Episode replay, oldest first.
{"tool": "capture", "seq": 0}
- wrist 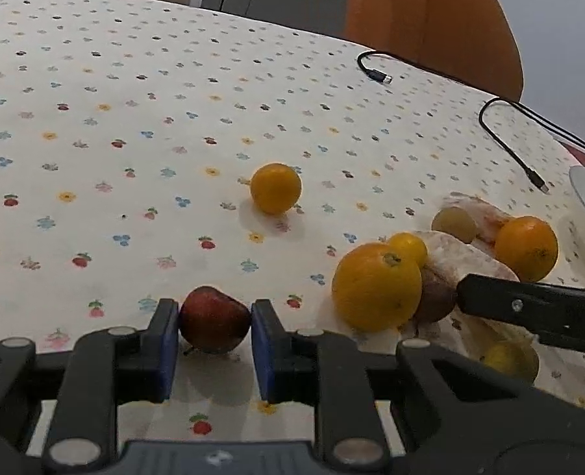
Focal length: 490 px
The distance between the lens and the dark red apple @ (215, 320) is 15 centimeters.
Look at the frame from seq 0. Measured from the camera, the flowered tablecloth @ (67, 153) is 22 centimeters away.
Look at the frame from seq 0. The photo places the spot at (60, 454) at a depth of 6 centimeters.
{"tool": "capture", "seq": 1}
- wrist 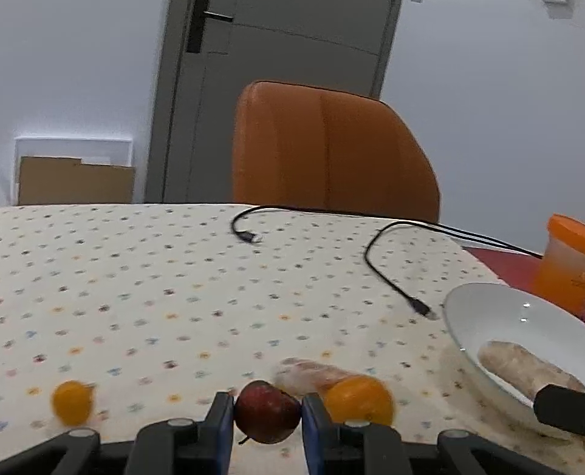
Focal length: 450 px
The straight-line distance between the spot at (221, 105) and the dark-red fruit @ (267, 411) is 164 centimeters.
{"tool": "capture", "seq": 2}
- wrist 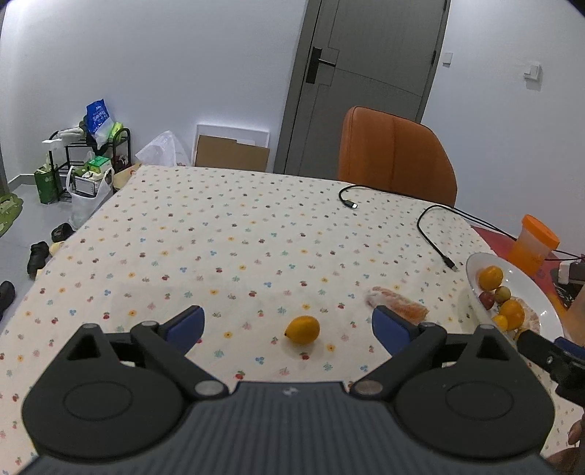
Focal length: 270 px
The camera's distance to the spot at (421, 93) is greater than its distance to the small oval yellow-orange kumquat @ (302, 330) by 121 centimeters.
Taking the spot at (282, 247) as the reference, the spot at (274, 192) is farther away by 12 centimeters.
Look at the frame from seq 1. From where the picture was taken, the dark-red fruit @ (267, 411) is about 14 centimeters away.
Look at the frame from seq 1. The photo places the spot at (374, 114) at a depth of 83 centimeters.
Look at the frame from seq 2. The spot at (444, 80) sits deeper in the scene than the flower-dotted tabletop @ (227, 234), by 92 centimeters.
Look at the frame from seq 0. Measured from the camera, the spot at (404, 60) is 57 centimeters away.
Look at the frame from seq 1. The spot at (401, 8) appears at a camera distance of 167 centimeters.
